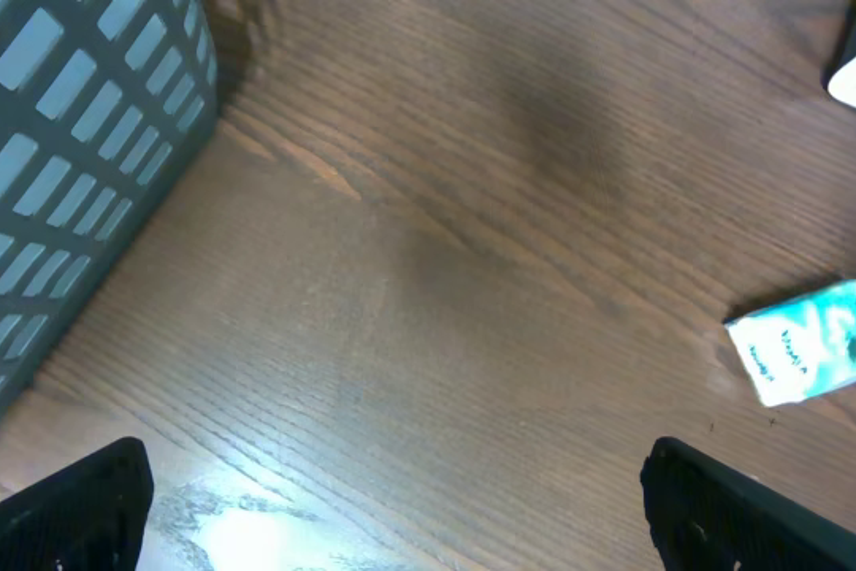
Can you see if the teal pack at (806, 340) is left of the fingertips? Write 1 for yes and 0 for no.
0
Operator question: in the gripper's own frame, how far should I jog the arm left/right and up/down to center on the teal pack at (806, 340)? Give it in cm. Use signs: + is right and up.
24.4, -8.8
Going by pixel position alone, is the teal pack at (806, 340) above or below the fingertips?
above
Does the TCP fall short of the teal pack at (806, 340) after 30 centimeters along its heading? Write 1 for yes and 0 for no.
0
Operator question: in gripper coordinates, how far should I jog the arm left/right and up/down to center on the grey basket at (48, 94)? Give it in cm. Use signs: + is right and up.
-11.9, 5.4
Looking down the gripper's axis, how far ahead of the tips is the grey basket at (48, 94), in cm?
11.7
